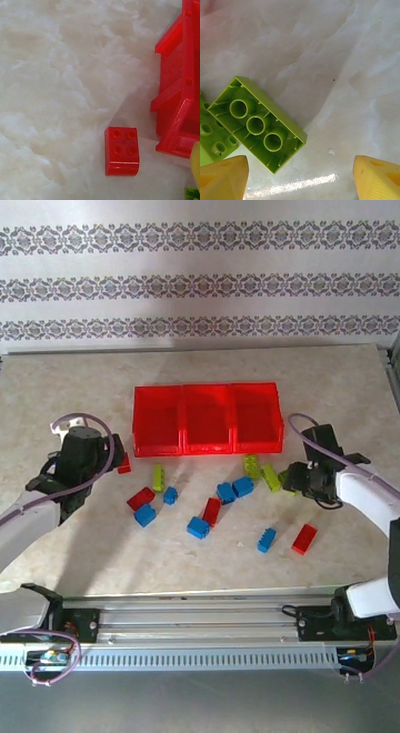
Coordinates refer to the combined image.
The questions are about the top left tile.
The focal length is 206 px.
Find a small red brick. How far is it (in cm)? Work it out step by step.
Pixel: (122, 150)
Opposite edges: (121, 127), (122, 175)
Span in pixels = √((122 − 121)² + (175 − 127)²) = 48 px
True span ≈ 4.9 cm
Depth = focal length × true span ÷ span in pixels = 206 × 4.9 ÷ 48 = 21.0 cm
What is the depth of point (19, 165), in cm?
20.4
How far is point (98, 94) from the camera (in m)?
0.255
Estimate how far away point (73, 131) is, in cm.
22.9
